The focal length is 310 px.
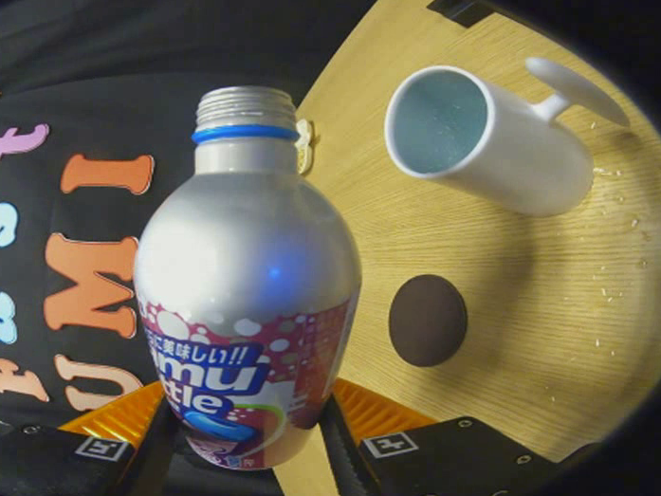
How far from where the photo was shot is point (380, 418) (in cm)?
9.6

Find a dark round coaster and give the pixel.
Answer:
(427, 320)

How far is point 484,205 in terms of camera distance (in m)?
0.18

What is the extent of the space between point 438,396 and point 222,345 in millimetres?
186

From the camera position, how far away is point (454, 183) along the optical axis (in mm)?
116

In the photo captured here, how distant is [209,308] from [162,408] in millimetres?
67

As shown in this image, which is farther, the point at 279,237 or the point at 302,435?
the point at 302,435

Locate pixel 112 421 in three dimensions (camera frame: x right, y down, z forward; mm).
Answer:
(-69, 69, 70)

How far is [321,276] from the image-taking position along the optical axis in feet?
0.25

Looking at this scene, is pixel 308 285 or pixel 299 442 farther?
pixel 299 442

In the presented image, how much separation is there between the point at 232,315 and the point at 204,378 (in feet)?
0.09

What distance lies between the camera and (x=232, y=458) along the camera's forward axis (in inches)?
3.61

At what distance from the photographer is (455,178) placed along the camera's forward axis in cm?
11.0

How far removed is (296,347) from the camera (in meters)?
0.08

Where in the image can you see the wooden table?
(534, 316)

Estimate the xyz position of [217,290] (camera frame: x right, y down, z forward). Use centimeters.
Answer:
(-2.5, 1.1, 6.6)

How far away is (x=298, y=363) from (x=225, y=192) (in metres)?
0.06

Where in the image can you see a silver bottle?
(246, 276)

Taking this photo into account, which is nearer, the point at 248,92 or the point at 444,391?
the point at 248,92

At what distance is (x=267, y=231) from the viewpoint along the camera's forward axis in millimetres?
71

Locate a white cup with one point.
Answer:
[485, 139]
